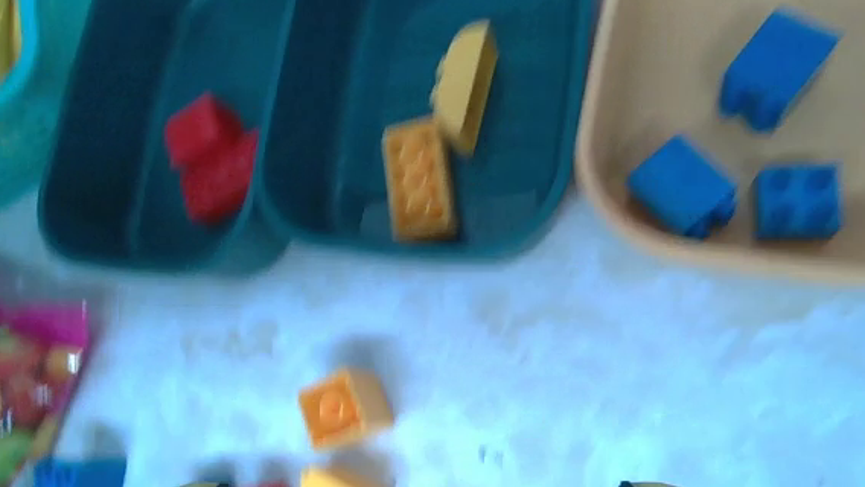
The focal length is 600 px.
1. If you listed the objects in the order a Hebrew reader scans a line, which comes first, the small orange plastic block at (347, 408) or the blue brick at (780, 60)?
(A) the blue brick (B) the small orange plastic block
A
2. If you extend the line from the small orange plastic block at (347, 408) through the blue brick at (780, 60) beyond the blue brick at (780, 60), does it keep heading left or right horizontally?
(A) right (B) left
A
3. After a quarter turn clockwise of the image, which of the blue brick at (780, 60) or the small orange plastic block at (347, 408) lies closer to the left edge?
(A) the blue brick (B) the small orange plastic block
B
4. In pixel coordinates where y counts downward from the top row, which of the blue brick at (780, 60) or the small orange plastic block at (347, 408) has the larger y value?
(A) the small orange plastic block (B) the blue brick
A
